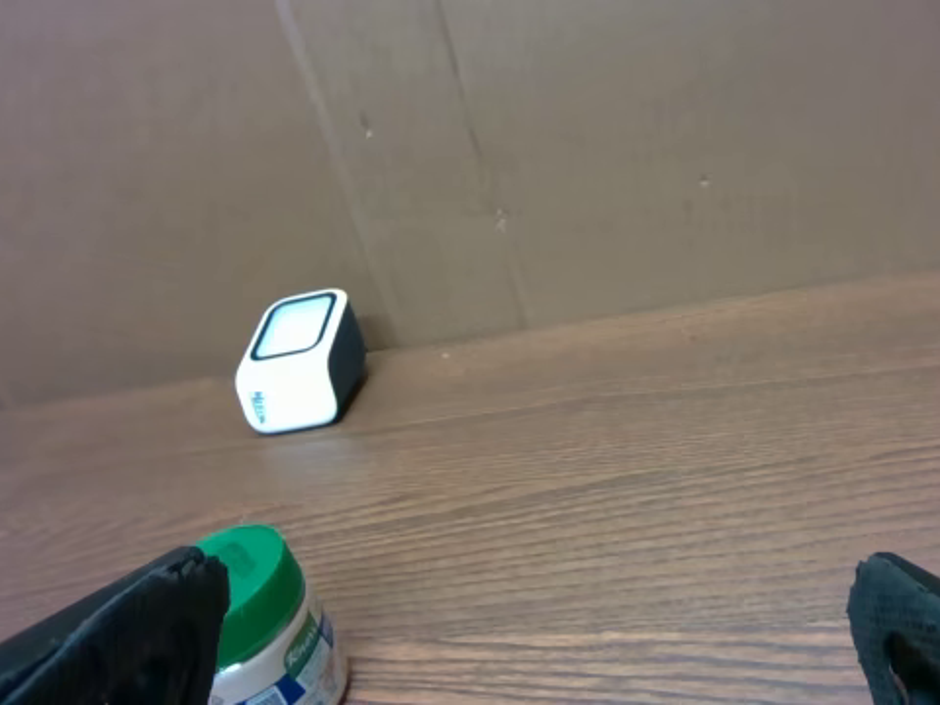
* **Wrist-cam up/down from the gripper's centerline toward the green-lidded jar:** down
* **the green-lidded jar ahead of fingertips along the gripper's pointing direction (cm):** 11.3
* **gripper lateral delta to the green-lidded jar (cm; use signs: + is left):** +11.4
